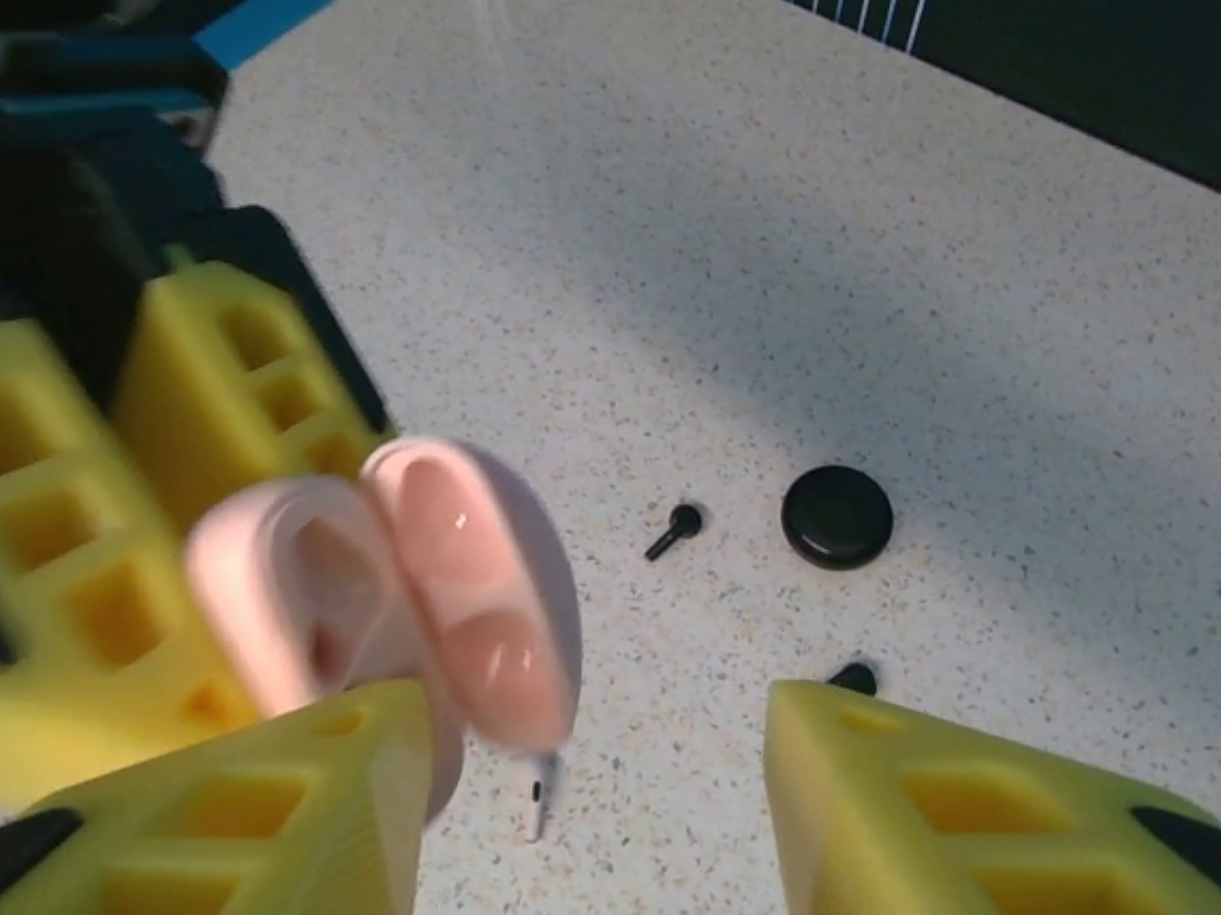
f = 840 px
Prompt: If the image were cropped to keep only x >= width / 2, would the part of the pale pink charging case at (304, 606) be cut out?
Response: yes

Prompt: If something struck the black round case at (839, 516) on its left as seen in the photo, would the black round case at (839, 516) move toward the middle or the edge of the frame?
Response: the edge

